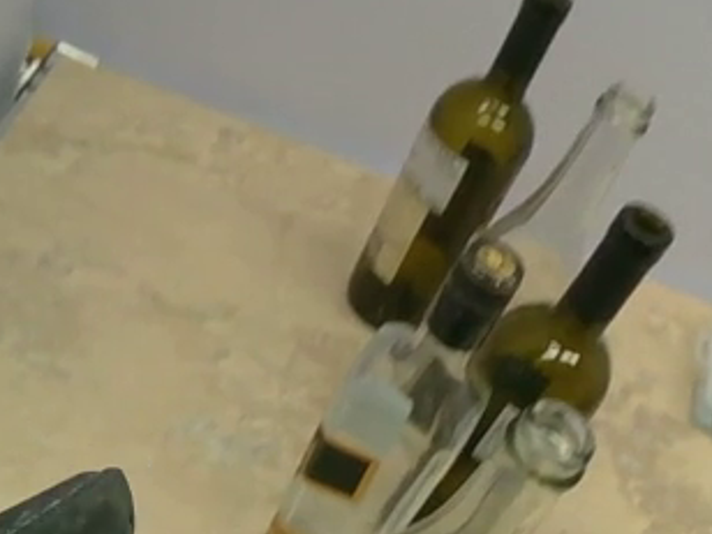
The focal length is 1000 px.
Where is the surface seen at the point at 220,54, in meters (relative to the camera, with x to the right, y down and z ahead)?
(-0.113, -0.181, 0.888)

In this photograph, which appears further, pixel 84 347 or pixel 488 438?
pixel 84 347

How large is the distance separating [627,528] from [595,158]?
314 mm

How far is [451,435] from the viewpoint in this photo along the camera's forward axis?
481 millimetres

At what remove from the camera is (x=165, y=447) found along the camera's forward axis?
648mm

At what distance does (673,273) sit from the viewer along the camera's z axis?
0.956 meters

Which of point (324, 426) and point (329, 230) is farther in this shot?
point (329, 230)

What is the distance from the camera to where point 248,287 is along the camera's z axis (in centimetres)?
77.0

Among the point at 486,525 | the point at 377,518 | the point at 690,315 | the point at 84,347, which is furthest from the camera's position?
the point at 690,315

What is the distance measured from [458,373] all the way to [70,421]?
0.942 feet

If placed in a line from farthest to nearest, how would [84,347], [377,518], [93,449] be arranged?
[84,347] > [93,449] > [377,518]

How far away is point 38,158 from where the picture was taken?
79.6 cm

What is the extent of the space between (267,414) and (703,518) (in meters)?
0.355

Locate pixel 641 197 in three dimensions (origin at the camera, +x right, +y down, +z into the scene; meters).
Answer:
(0.266, -0.064, 0.909)

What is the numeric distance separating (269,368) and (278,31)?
307 millimetres

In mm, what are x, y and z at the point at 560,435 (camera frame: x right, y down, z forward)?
(73, 60, 345)

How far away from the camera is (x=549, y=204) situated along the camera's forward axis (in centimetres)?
58.3

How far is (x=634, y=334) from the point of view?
0.887m

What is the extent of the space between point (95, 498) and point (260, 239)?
68.1 cm

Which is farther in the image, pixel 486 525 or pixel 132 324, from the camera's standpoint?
pixel 132 324

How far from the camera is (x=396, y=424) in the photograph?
0.470 meters

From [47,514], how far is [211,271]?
65.2 cm

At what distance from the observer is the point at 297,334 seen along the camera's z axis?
75.2 centimetres
